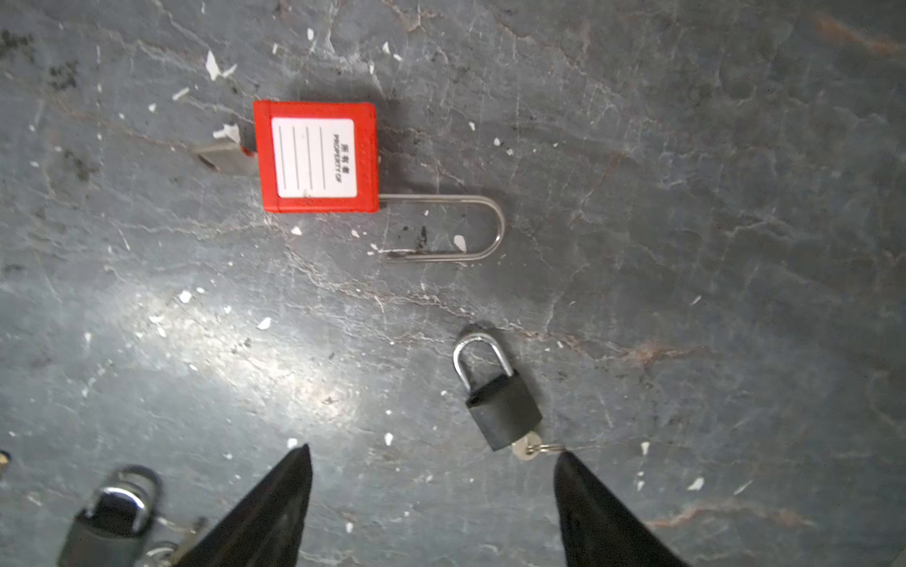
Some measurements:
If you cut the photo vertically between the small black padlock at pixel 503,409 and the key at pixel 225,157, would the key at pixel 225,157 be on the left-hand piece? Yes.
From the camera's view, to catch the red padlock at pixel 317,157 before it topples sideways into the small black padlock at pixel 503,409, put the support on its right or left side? Right.
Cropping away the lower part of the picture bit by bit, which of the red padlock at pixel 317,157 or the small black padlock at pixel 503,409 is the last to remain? The red padlock.
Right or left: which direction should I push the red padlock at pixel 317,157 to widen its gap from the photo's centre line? Left.
